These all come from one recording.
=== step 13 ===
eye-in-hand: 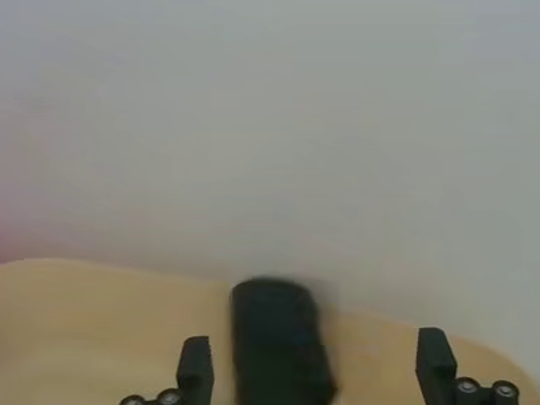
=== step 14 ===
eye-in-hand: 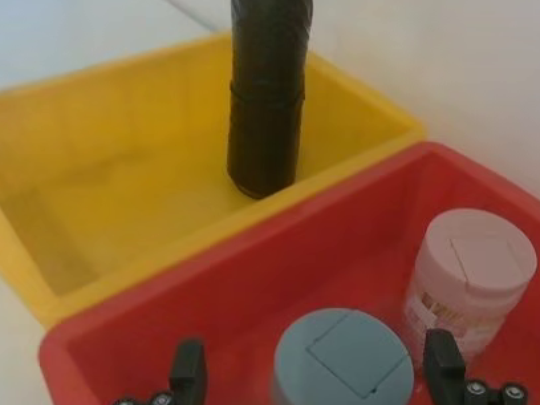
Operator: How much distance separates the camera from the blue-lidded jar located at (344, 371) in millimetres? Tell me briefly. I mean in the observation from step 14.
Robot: Looks like 174 millimeters.
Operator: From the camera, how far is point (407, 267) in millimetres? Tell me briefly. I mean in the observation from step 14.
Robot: I'd estimate 312 millimeters.
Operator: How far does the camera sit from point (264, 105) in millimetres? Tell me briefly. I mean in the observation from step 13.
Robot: Maybe 330 millimeters.
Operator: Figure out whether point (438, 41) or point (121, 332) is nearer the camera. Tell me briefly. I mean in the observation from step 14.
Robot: The nearer one is point (121, 332).
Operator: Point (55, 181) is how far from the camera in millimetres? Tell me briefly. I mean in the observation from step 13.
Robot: 388 millimeters.
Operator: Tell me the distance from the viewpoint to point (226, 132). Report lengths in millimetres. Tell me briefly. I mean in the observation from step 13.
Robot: Around 344 millimeters.
